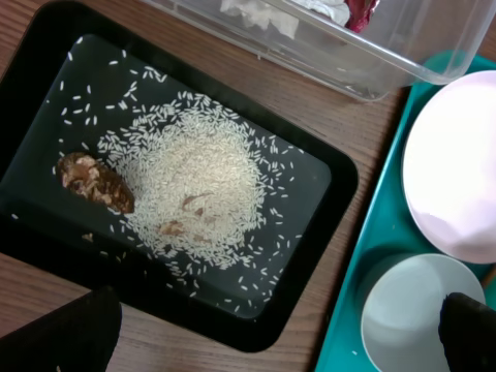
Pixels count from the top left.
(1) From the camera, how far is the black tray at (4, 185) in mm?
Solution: 269
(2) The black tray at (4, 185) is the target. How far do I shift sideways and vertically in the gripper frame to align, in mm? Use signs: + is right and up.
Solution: [-225, -45]
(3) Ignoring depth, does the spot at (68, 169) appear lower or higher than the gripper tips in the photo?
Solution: higher
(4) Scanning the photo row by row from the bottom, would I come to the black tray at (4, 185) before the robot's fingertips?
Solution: no
